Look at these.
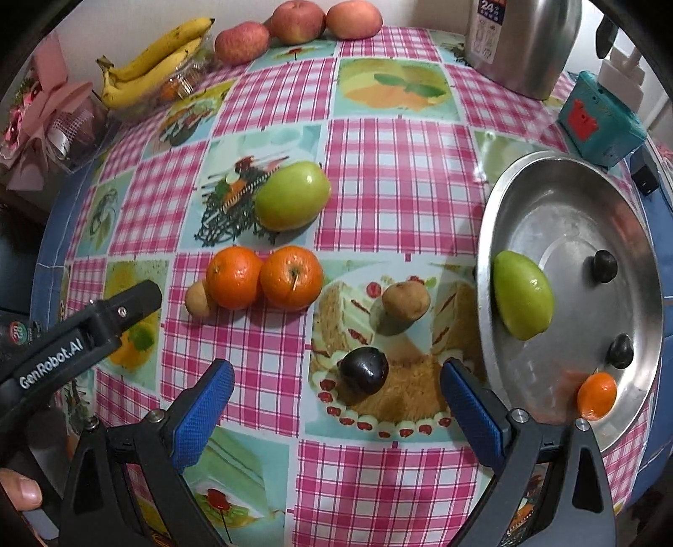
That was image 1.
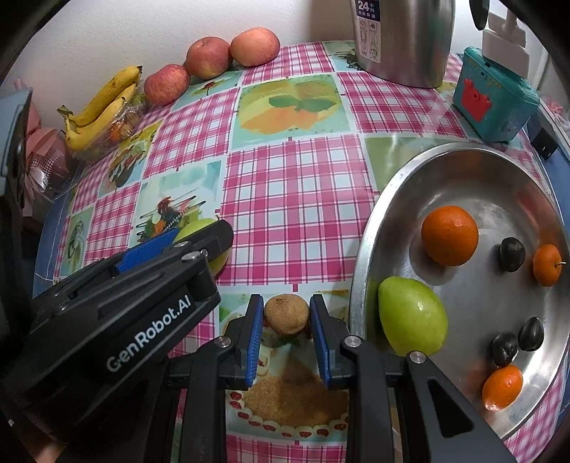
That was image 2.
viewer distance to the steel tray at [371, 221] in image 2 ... 0.113 m
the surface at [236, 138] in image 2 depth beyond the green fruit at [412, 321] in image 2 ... 0.105 m
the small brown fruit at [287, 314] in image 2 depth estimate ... 0.114 m
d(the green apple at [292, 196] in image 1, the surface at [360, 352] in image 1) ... 0.097 m
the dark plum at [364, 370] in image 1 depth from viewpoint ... 0.131 m
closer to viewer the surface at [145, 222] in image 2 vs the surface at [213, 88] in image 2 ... the surface at [145, 222] in image 2
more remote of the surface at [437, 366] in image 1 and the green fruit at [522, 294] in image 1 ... the surface at [437, 366] in image 1
